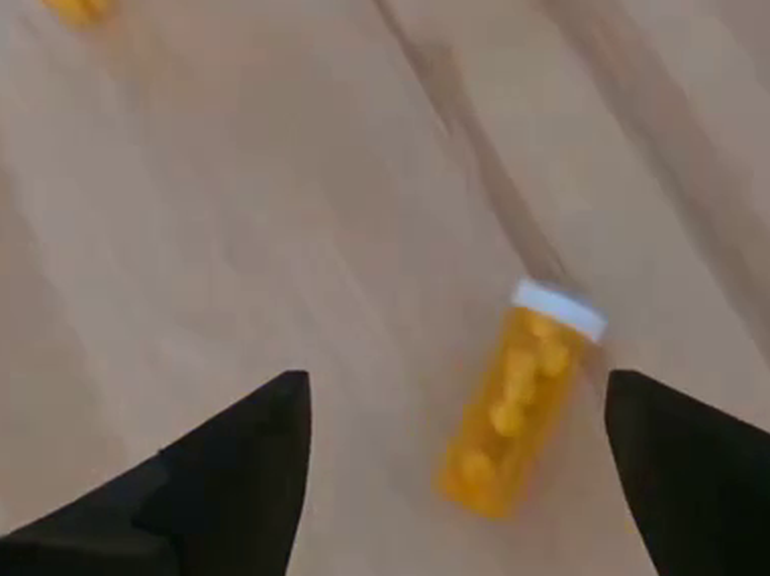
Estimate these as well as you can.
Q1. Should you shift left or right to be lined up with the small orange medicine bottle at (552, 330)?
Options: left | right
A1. right

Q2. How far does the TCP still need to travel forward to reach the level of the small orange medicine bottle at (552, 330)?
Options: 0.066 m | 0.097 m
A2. 0.066 m

